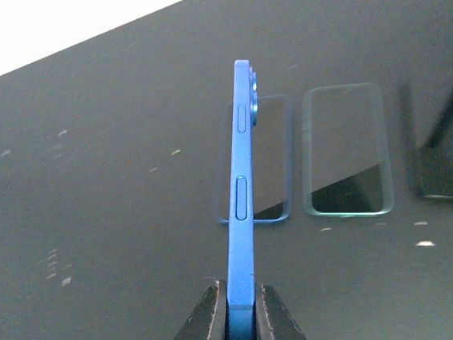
Operator: Where is the blue phone at (242, 192) relative to the teal-rimmed phone at (348, 151) in the image, left or right? Return JSON.
Robot: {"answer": "left"}
Operator: to bring the blue phone at (242, 192) to the teal-rimmed phone at (348, 151), closer to camera or farther from camera? Return JSON.
Robot: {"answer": "farther"}
Operator: Is the teal-rimmed phone at (348, 151) too wide to go between the gripper's fingers at their full opening of 0.1 m? Return JSON.
Robot: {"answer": false}
